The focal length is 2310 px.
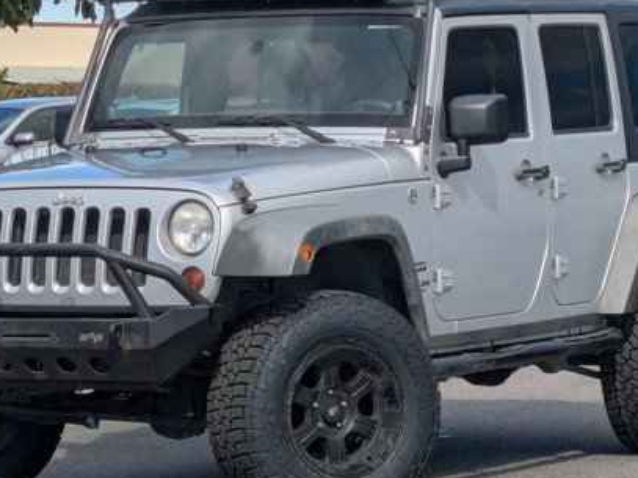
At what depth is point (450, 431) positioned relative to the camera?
39.3ft

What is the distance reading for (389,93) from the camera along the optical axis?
964cm

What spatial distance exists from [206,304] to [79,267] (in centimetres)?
53

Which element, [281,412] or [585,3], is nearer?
[281,412]

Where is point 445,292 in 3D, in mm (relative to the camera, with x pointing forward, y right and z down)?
(9509, 523, 219)

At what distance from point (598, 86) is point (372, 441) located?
267 cm

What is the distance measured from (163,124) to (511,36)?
1.59 m

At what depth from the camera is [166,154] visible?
9.43m

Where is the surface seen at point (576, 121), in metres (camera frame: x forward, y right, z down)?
(10.50, 1.17, -0.53)

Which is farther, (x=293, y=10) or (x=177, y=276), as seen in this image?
(x=293, y=10)

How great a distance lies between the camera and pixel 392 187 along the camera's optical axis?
9.17 meters

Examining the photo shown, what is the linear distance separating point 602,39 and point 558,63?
42 cm

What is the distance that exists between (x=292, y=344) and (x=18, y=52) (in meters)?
65.1

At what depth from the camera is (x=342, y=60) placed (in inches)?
384

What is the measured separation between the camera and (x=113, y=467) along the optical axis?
35.7ft

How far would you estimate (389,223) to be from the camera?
9026 millimetres

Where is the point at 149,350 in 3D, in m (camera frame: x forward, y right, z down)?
(8.32, -0.61, 0.40)

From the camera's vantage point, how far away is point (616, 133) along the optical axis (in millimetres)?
10700

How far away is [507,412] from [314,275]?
3853 millimetres

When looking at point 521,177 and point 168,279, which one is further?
point 521,177

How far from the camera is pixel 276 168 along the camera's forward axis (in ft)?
28.9
